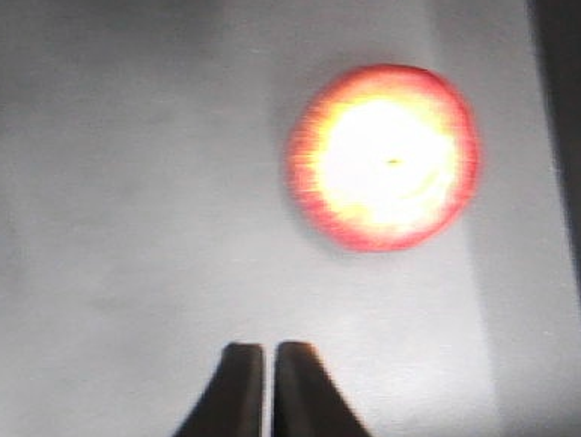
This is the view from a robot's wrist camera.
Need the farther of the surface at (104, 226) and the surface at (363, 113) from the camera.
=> The surface at (104, 226)
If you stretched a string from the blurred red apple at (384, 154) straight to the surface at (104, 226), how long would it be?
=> 149 millimeters
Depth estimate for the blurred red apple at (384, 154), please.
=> 288 millimeters
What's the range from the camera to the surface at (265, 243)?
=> 359 millimeters
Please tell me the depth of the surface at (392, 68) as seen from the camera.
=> 292 millimeters
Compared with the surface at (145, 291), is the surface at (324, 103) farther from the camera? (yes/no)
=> No
